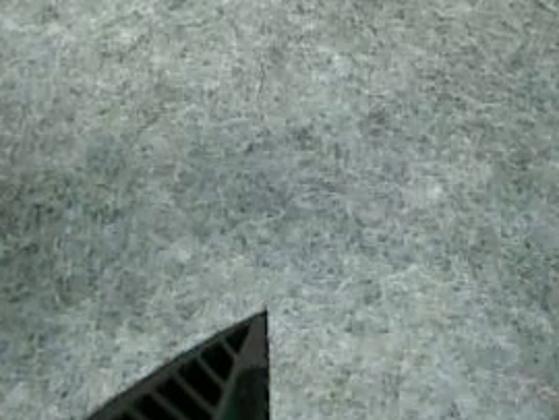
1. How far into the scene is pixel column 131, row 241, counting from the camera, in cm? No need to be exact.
about 18 cm
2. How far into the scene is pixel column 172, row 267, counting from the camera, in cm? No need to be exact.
about 18 cm
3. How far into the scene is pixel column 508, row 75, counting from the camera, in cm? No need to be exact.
about 21 cm
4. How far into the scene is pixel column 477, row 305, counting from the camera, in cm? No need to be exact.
about 19 cm
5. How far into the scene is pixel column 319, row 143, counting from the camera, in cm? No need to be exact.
about 20 cm
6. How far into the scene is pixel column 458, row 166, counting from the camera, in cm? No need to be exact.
about 20 cm
